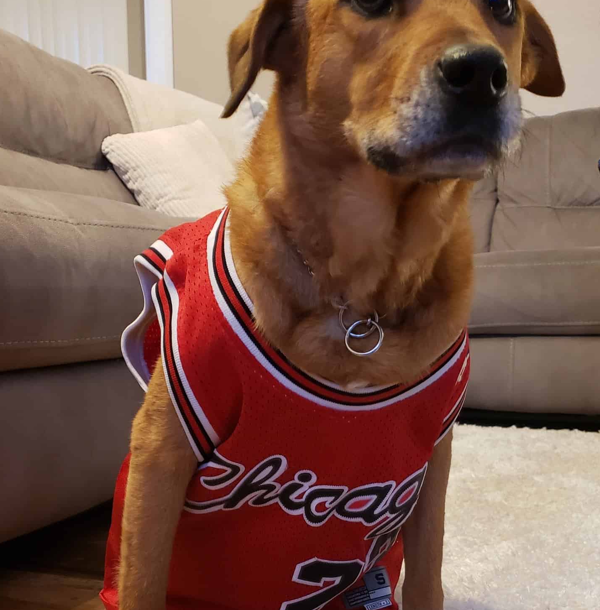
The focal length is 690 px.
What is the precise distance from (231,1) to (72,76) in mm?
1840

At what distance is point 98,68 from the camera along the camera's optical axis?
2247 mm

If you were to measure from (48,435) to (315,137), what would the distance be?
0.68m

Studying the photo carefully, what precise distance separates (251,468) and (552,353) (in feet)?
5.01

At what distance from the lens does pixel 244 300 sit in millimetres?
672

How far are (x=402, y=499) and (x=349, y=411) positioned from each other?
153mm

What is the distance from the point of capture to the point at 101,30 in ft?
17.6

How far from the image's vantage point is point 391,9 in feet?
2.36

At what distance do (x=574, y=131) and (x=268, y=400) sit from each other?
2.45m

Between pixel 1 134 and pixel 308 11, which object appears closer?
pixel 308 11

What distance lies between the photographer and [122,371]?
1332 millimetres

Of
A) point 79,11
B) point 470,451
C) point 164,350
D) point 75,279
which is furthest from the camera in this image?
point 79,11

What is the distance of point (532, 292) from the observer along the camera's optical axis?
1.99 meters

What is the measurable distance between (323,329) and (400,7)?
35cm

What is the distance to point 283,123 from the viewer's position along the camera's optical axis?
745mm

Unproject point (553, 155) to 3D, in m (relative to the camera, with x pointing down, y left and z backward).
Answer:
(-0.60, -1.01, -2.70)

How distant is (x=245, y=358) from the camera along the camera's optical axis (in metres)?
0.66

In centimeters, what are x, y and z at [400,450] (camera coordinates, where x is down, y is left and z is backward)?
(15, -10, -71)

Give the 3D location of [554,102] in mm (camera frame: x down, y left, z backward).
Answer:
(-912, -1146, -3061)

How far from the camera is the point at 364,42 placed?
0.71m

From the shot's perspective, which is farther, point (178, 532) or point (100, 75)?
point (100, 75)

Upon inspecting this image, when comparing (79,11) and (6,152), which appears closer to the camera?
(6,152)

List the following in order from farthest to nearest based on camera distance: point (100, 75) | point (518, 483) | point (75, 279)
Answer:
point (100, 75) → point (518, 483) → point (75, 279)
